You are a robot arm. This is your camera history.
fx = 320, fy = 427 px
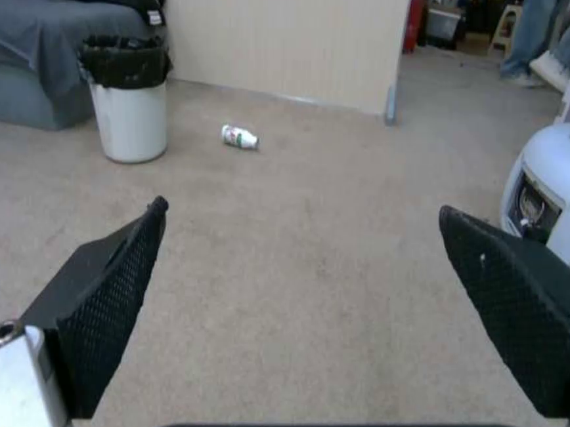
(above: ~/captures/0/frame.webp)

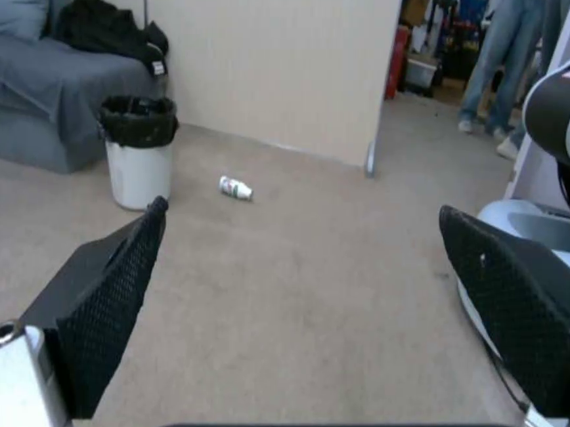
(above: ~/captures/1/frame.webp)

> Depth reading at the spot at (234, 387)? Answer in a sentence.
The distance from the camera to the spot at (234, 387) is 26.2 inches.
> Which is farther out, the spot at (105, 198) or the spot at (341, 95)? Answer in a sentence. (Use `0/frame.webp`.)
Of the spot at (105, 198) and the spot at (341, 95), the camera is farther from the spot at (341, 95).
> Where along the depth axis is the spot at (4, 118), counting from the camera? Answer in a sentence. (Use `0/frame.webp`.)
The depth of the spot at (4, 118) is 45.6 inches.
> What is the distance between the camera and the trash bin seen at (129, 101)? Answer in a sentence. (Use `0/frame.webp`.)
The estimated depth of the trash bin seen at (129, 101) from the camera is 36.5 inches.
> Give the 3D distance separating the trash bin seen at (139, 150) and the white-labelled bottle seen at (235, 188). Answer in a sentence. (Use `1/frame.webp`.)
Taking depth into account, the trash bin seen at (139, 150) and the white-labelled bottle seen at (235, 188) are 15.0 inches apart.
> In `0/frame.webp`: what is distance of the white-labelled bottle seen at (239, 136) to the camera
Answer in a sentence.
The white-labelled bottle seen at (239, 136) has a depth from the camera of 45.4 inches.
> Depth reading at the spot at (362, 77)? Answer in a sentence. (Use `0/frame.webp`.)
The distance from the camera to the spot at (362, 77) is 64.3 inches.
